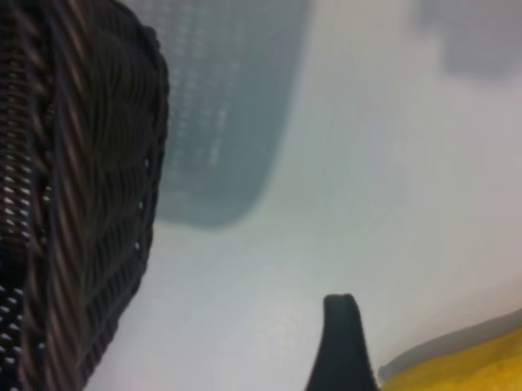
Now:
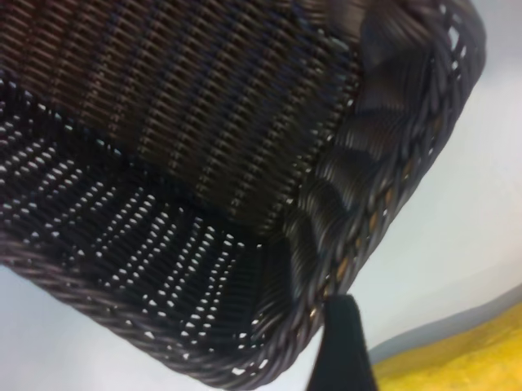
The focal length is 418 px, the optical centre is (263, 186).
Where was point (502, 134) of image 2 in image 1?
out of view
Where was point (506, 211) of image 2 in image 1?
out of view
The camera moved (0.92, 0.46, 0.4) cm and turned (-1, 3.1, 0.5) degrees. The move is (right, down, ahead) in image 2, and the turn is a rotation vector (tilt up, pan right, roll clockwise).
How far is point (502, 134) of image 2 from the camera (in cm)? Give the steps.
Same point in image 1: out of view, so can't triangulate
Depth ≈ 22.9 cm
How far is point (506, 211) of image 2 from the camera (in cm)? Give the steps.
Same point in image 1: out of view, so can't triangulate
Depth ≈ 23.1 cm
